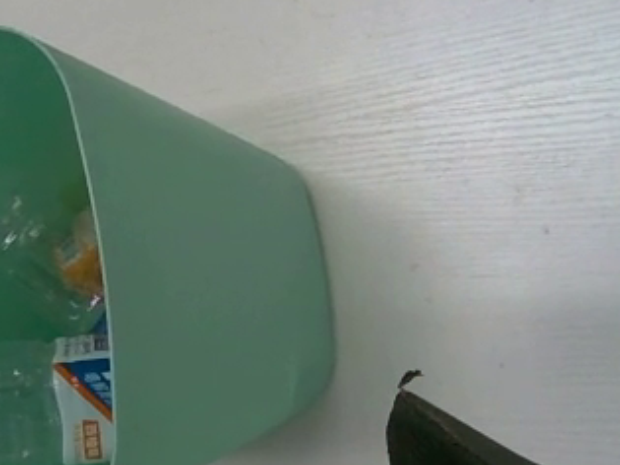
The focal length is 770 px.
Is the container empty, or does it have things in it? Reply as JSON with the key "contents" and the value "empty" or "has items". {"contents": "has items"}
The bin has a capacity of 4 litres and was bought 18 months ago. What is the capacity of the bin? The bin has a capacity of 4 litres.
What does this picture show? A green plastic bin with clear plastic items inside, one with a white, blue and orange label, against a pale wood-grain surface, with part of a dark object at the bottom edge.
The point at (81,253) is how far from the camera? 48.4cm
